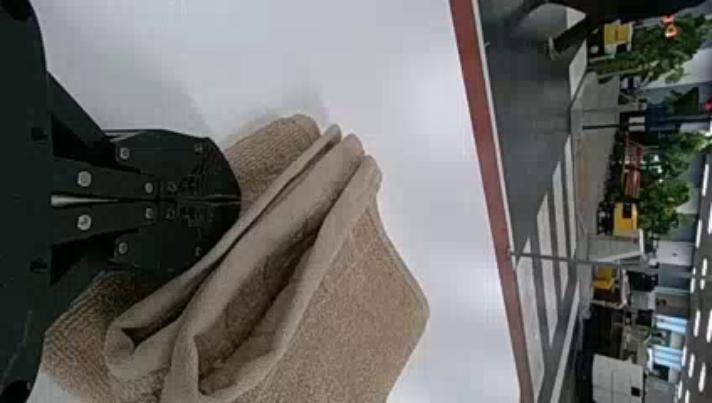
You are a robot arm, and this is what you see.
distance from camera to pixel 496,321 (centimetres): 54
